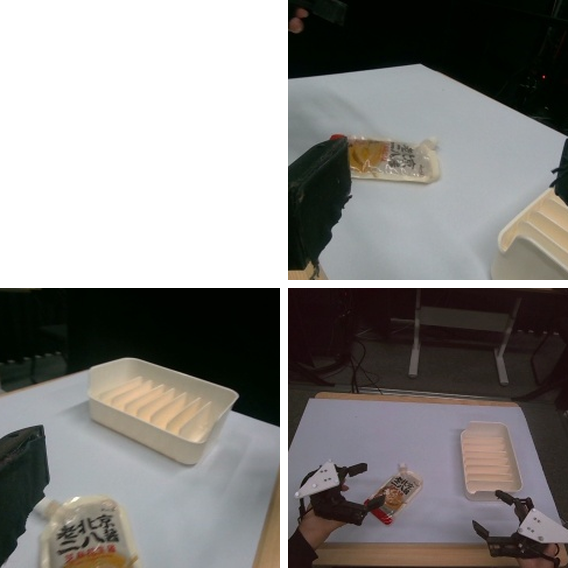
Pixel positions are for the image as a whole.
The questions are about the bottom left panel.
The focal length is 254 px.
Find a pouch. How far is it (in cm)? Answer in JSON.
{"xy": [91, 538], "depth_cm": 24.4}
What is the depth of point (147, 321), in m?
1.074
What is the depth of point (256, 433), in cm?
50.9
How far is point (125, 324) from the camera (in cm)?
118.3
